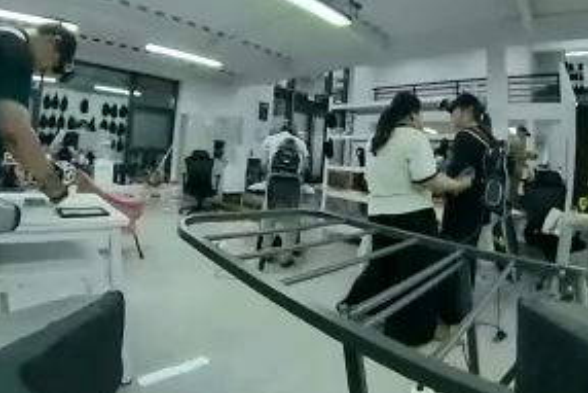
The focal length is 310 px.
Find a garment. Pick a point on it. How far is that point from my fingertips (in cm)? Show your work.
Where the fingertips would meet: pixel (290, 299), depth: about 10.7 cm
Garment: pixel (403, 161), depth: about 165.3 cm
Ahead = object depth - fingertip depth = 165.3 - 10.7 = 154.6 cm
Right of the fingertips: about 52.1 cm
Down from the fingertips: about -0.8 cm
Straight-line distance = sqrt(ahead^2 + right^2 + down^2) = sqrt(154.6^2 + 52.1^2 + (-0.8)^2) = 163.1 cm
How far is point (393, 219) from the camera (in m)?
1.73
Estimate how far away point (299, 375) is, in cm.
137.0
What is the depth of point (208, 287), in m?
2.37
